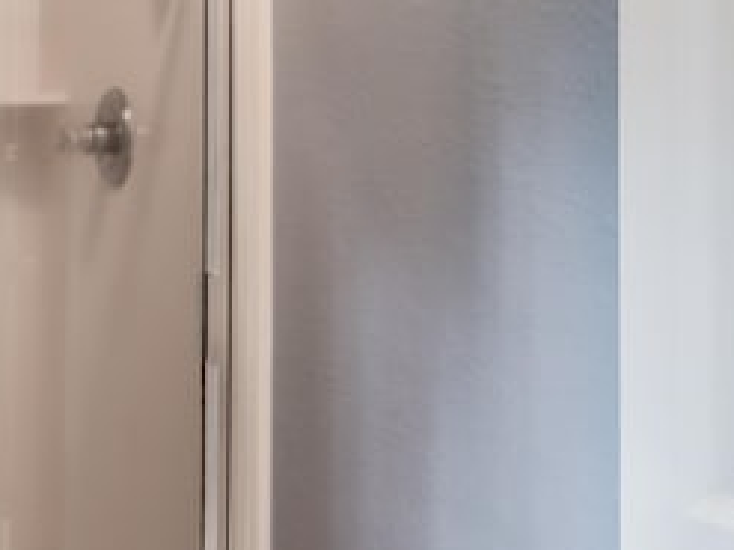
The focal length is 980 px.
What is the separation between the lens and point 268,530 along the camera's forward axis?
130 cm

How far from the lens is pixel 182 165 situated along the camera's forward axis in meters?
1.38

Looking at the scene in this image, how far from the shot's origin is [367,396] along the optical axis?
3.61 feet

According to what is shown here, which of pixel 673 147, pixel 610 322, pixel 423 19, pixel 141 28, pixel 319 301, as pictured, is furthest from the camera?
pixel 141 28

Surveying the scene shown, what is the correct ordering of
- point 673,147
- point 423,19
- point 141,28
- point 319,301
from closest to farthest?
point 673,147
point 423,19
point 319,301
point 141,28

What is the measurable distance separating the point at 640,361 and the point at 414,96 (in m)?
0.44

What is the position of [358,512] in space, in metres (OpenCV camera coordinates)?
(-0.01, 0.26, 1.13)

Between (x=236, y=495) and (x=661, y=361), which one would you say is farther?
(x=236, y=495)

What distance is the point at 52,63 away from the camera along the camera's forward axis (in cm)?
156

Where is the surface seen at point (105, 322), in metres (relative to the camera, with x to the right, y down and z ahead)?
(-0.40, 0.07, 1.58)

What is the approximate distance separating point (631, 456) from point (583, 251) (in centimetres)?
21

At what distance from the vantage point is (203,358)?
137cm

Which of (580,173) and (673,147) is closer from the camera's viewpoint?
(673,147)

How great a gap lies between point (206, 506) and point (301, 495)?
21 cm

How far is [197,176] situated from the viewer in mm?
1351

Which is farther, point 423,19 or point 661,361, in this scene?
point 423,19

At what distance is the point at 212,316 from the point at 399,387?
0.39 m

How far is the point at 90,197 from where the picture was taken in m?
1.54

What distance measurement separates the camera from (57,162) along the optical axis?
61.3 inches

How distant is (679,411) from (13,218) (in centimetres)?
122

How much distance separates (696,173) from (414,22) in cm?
46

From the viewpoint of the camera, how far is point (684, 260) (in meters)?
0.61

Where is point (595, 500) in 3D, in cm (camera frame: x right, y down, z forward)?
(19, 19, 84)
